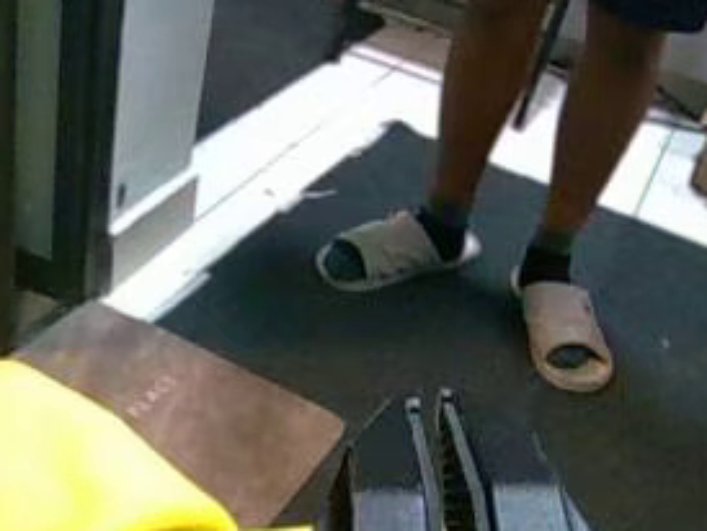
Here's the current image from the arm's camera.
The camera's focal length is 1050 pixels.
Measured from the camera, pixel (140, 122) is 49.2 in away.
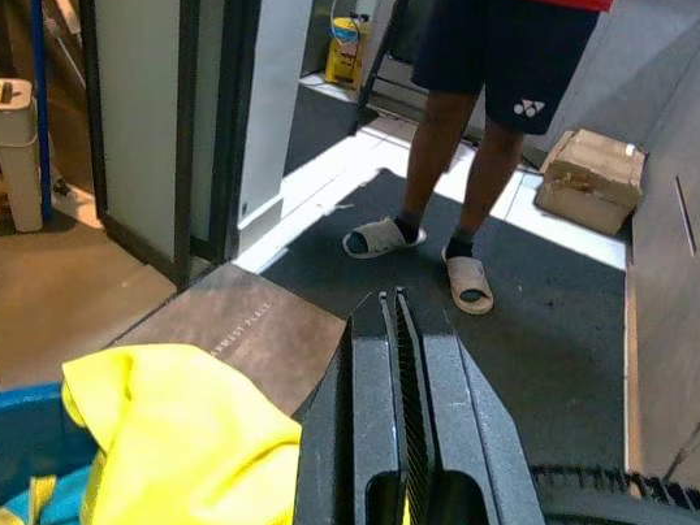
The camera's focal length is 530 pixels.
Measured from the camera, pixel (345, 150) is 73.8 in away.
